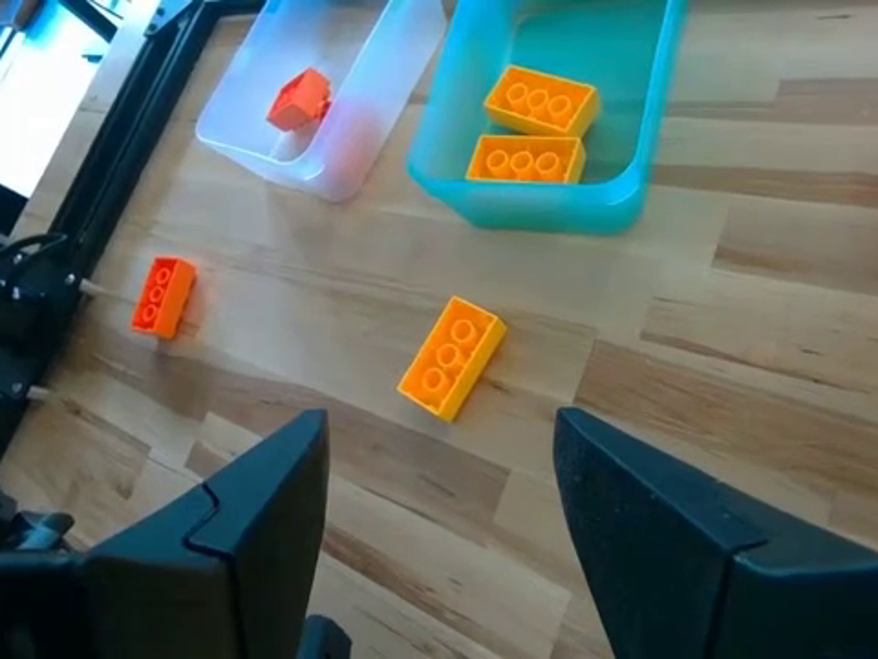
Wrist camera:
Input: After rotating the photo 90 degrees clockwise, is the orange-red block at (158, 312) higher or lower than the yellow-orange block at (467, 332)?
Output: higher
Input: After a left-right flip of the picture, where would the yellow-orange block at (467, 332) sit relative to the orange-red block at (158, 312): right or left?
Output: left
